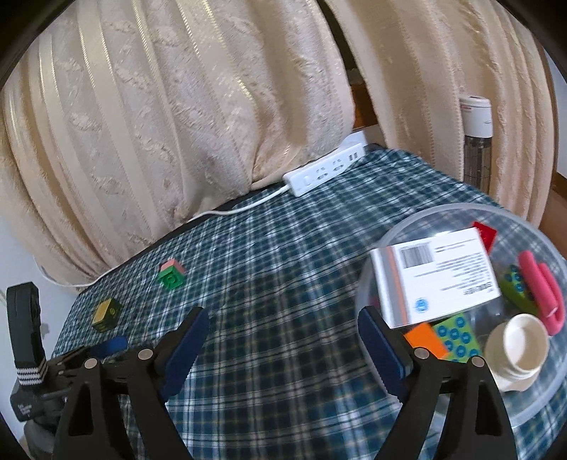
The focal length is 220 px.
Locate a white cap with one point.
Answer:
[516,347]

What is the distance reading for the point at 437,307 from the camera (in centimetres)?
12.2

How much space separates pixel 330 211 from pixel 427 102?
358mm

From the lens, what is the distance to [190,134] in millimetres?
335

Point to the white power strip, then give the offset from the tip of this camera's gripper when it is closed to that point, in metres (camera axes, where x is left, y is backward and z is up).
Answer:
(326,168), offset (-0.080, -0.272, 0.194)

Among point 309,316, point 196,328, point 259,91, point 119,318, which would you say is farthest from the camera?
point 259,91

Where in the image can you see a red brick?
(486, 234)

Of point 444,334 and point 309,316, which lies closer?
point 444,334

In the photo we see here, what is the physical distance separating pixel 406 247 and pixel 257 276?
0.185 metres

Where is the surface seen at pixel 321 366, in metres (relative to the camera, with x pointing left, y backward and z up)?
(-0.030, -0.162, -0.098)

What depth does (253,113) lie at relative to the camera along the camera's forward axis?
375mm

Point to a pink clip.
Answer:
(542, 294)

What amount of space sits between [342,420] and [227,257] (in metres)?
0.282

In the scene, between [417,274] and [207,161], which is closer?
[417,274]

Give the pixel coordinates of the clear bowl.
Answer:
(536, 402)

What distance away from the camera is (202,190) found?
46.4 cm

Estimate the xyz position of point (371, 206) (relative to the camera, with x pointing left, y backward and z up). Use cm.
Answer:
(-12.7, -29.8, 6.2)

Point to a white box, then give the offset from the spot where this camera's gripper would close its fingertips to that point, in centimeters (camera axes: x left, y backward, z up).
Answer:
[439, 274], offset (-11.4, -0.3, 1.7)

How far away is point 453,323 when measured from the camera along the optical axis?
4.82 inches

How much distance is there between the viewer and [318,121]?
0.320 m

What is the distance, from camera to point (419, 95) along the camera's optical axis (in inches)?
12.77

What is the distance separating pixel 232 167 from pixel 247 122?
0.321 ft

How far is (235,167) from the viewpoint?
41.1 centimetres
